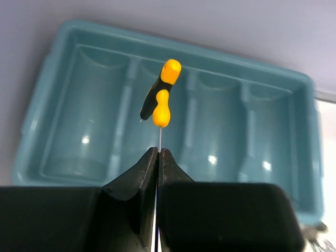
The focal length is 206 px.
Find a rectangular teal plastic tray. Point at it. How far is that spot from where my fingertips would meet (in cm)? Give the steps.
Where the fingertips would meet: at (158, 152), depth ≈ 14.9 cm
Rectangular teal plastic tray: at (302, 79), depth ≈ 42.6 cm
Forward = object depth − fingertip depth = 42.6 − 14.9 = 27.7 cm
Right of the fingertips ≈ 29.2 cm
Down from the fingertips ≈ -12.3 cm
Straight-line distance = √(forward² + right² + down²) = √(27.7² + 29.2² + (-12.3)²) = 42.1 cm
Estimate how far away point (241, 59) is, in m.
0.408
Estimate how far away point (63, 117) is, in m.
0.369
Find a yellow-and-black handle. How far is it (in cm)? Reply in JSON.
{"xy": [154, 97], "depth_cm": 16.7}
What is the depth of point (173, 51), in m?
0.391
